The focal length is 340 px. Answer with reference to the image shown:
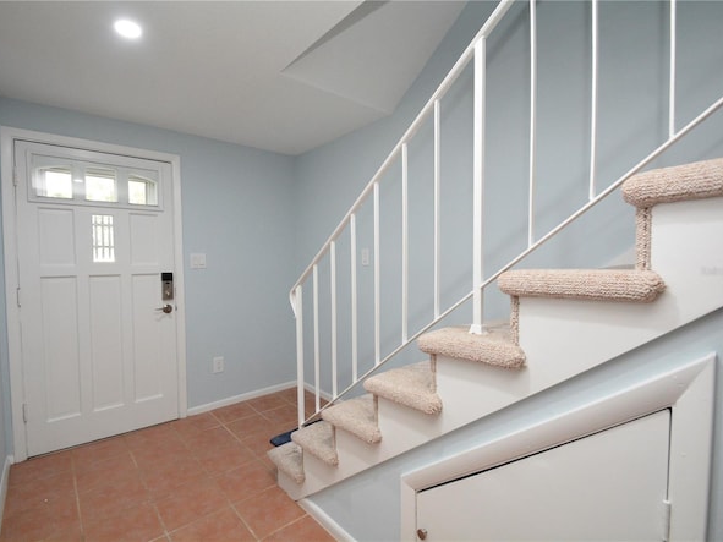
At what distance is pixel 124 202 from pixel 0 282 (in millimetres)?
866

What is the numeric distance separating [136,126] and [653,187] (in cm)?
307

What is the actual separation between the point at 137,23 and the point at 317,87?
94 cm

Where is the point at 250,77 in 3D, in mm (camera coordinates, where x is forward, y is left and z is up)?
(1977, 657, 1137)

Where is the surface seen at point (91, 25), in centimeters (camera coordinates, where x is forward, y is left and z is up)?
(151, 123, 112)

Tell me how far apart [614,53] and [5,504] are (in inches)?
147

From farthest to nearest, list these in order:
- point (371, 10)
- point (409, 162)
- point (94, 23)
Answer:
point (409, 162) > point (371, 10) > point (94, 23)

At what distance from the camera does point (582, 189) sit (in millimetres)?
1607

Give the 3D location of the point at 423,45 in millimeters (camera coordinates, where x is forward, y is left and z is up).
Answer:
(2114, -385, 1398)

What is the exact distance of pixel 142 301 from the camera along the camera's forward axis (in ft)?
8.45

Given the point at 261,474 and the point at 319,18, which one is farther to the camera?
the point at 261,474

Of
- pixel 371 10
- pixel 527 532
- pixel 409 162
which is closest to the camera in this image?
pixel 527 532

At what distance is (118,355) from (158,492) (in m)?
1.09

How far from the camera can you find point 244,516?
5.65 feet

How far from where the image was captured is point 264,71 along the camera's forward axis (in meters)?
1.92

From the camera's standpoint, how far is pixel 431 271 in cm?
225

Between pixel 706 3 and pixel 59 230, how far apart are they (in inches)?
140

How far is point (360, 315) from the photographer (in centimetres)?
275

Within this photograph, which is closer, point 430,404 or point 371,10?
point 430,404

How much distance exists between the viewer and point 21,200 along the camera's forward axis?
6.96ft

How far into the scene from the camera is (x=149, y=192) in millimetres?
2629

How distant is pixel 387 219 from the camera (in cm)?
253

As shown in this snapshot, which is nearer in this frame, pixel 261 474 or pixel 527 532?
pixel 527 532
